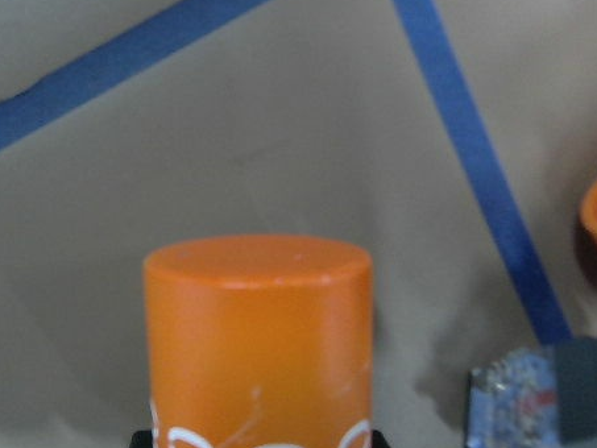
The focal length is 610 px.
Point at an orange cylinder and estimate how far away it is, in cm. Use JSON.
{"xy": [258, 377], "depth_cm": 10.7}
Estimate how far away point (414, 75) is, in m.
0.172
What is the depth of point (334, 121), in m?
0.171
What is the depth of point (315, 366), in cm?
10.8
